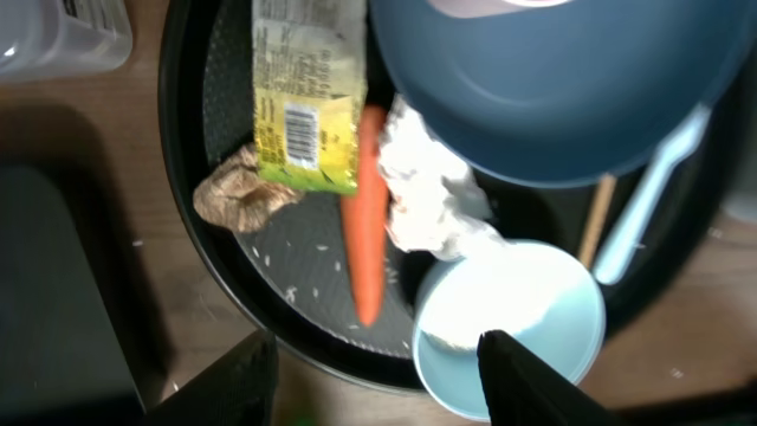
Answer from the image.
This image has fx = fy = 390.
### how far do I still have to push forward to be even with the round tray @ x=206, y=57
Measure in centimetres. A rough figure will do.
About 15 centimetres.

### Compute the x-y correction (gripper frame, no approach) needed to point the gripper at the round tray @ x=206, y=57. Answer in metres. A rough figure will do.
Go 0.09 metres left and 0.06 metres up.

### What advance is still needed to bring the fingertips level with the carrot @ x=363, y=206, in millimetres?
About 124 millimetres.

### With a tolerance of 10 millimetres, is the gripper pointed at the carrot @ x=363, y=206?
No.

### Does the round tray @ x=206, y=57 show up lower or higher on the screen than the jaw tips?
In the picture, the round tray @ x=206, y=57 appears higher than the jaw tips.

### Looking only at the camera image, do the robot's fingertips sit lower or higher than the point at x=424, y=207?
In the camera image, the robot's fingertips appear lower than the point at x=424, y=207.

